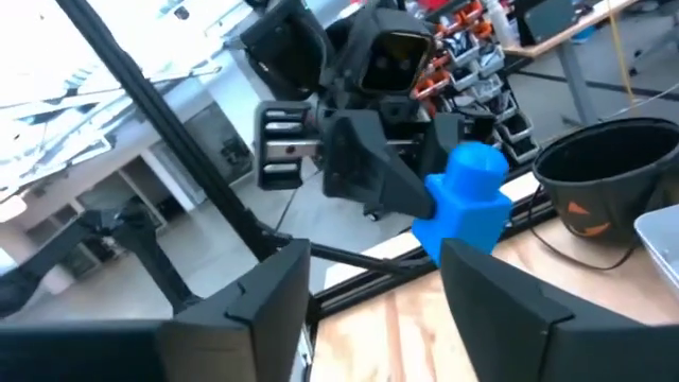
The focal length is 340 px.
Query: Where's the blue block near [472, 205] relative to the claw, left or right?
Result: Right
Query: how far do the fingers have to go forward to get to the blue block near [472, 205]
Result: 5.2 centimeters
